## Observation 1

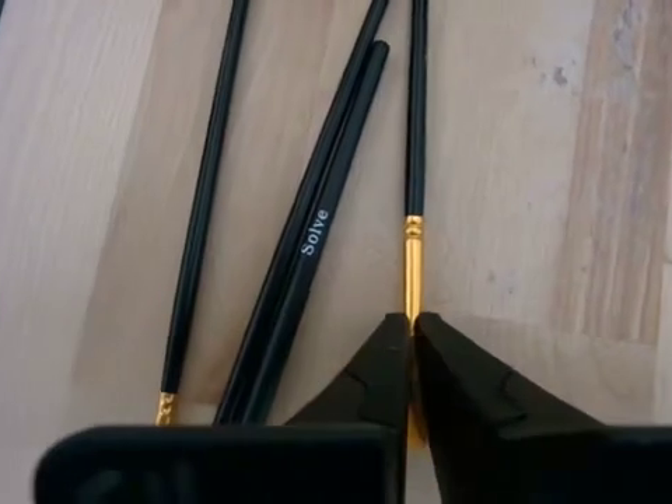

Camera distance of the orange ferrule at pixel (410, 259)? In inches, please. 3.8 inches
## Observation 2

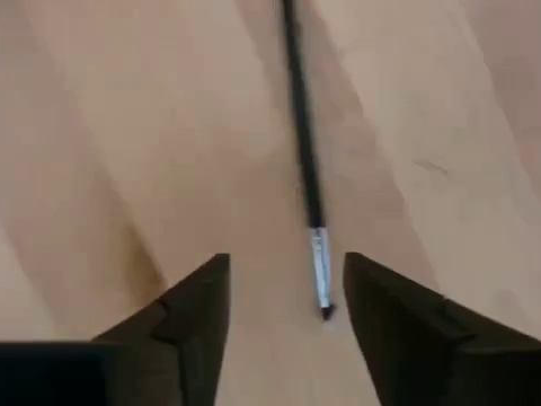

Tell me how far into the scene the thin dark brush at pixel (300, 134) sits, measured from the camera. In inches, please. 5.4 inches
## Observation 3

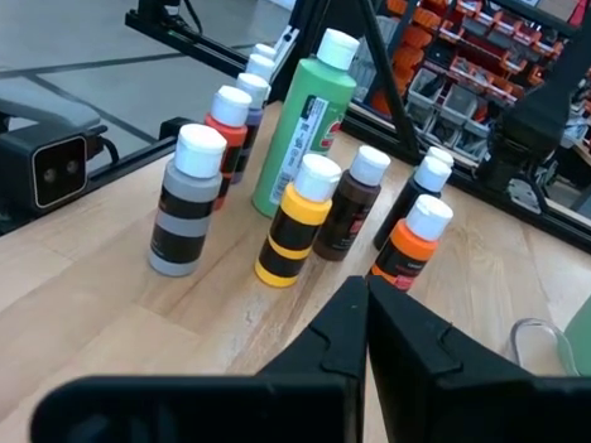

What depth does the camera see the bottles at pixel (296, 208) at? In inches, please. 10.6 inches
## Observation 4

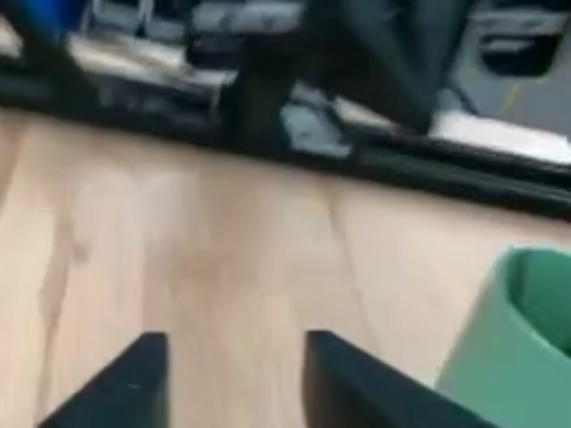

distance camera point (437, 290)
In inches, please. 20.1 inches
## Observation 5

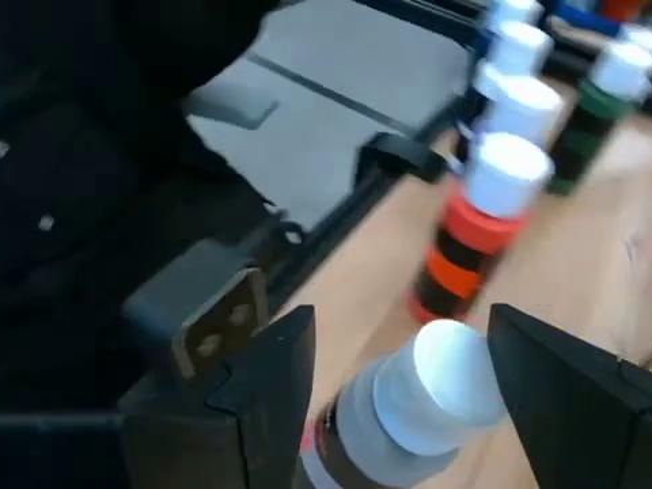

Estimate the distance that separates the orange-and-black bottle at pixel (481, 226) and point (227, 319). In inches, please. 4.1 inches
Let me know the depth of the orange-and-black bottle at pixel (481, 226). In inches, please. 6.6 inches
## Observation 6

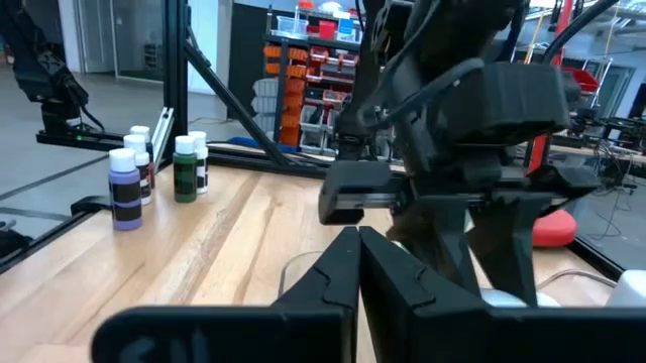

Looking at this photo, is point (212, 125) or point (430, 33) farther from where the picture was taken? point (212, 125)
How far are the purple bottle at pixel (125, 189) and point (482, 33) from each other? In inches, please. 15.6 inches
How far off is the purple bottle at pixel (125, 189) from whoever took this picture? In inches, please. 15.3 inches
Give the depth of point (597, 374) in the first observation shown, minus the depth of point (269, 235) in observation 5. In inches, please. -3.8 inches
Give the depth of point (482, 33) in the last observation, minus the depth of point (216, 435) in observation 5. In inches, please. 5.4 inches
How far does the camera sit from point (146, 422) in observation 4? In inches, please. 2.9 inches
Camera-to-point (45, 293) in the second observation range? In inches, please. 5.3 inches
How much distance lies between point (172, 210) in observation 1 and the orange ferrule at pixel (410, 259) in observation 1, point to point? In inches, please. 2.1 inches
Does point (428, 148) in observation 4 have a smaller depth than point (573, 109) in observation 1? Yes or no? no
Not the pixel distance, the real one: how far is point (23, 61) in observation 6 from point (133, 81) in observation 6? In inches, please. 183.6 inches
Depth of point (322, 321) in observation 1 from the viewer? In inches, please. 3.8 inches
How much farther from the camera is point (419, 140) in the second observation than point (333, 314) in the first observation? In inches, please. 1.8 inches
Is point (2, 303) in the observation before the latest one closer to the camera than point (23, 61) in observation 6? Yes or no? yes
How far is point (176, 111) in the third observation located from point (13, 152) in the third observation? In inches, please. 90.4 inches
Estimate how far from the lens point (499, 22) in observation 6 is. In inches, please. 7.3 inches
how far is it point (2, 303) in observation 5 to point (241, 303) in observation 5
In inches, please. 15.1 inches
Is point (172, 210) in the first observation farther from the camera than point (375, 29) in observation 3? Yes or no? no
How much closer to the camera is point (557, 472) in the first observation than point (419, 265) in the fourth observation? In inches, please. 19.2 inches
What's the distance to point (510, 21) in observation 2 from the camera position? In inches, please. 5.6 inches
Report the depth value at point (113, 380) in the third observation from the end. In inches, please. 3.3 inches
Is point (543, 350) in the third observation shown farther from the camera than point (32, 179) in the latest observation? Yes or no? no
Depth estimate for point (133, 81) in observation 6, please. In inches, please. 179.7 inches
